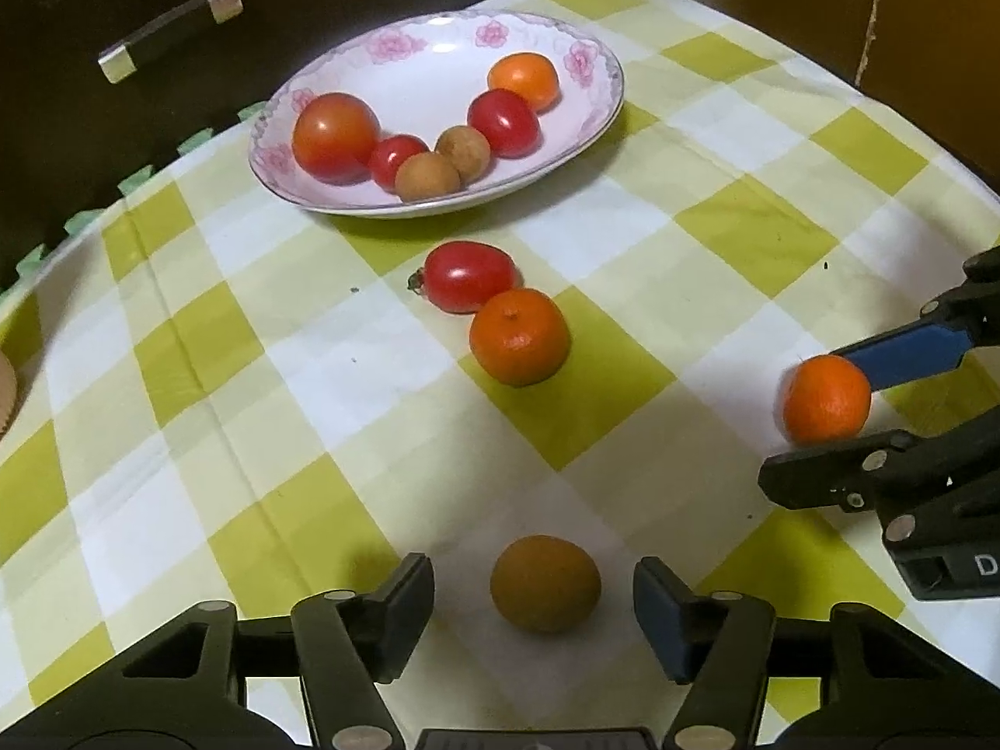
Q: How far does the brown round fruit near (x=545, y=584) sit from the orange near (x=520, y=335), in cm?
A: 8.1 cm
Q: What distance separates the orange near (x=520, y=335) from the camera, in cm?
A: 18.6 cm
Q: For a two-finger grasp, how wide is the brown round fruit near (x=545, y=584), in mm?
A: 30 mm
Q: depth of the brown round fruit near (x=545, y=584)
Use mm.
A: 145 mm
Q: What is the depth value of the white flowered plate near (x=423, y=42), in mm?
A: 281 mm
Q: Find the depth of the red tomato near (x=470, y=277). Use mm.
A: 202 mm
